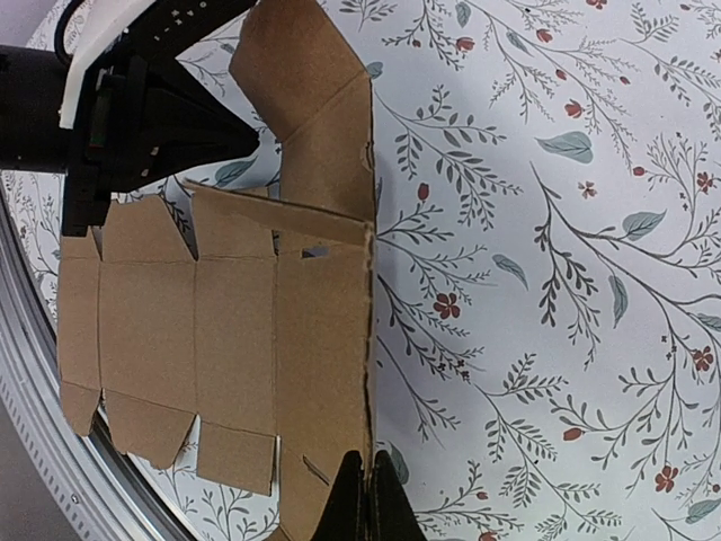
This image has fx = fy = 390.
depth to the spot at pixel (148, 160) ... 16.2 centimetres
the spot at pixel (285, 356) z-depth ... 19.9 centimetres
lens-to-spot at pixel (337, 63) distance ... 14.0 centimetres
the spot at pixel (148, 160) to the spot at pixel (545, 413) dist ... 24.1 centimetres
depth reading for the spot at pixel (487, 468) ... 18.4 centimetres
